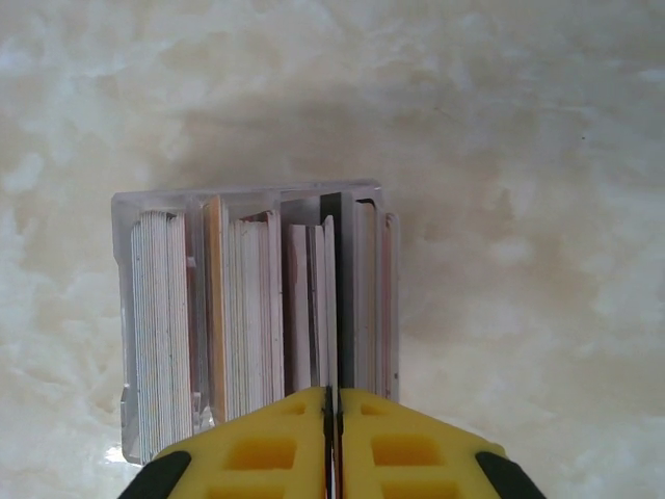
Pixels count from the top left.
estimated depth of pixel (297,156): 7.4in.
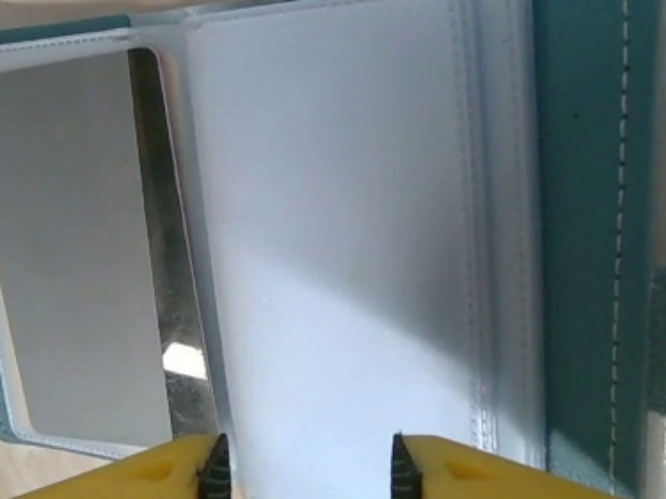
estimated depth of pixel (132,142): 5.3in.
